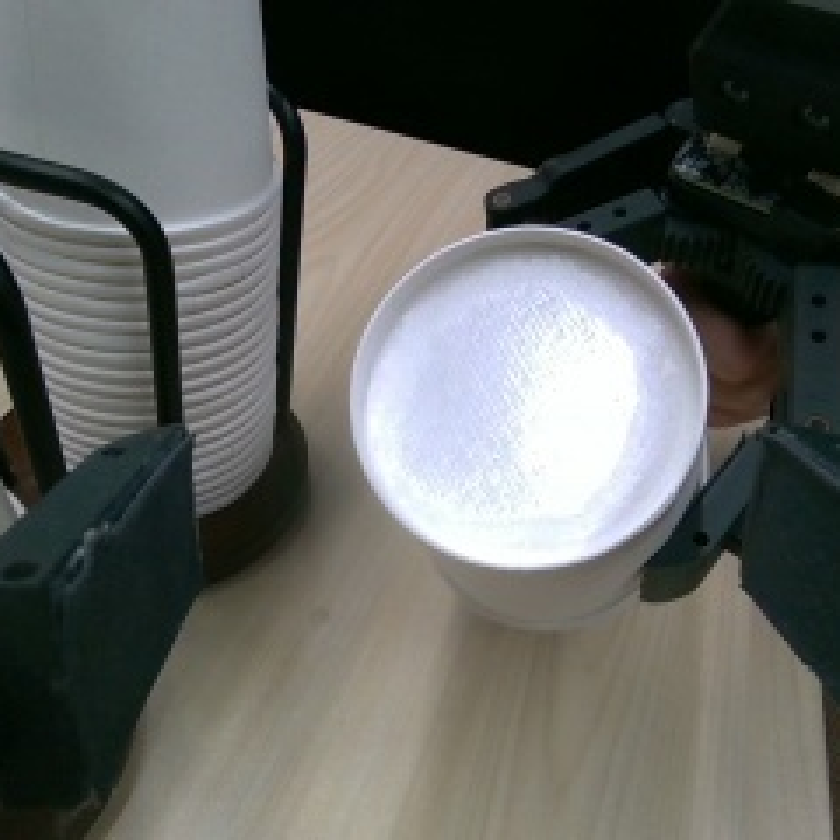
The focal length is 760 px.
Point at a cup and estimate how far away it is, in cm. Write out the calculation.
Location: (530, 376)
Endpoints: (411, 528), (676, 304)
Apparent size = √((676 - 411)² + (528 - 304)²) = 347 px
Physical size ≈ 5.1 cm
Distance from the camera = focal length × physical size / apparent size = 760 × 5.1 / 347 = 11.2 cm
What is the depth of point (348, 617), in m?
0.229
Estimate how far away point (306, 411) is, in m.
0.298
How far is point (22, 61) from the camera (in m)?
0.153
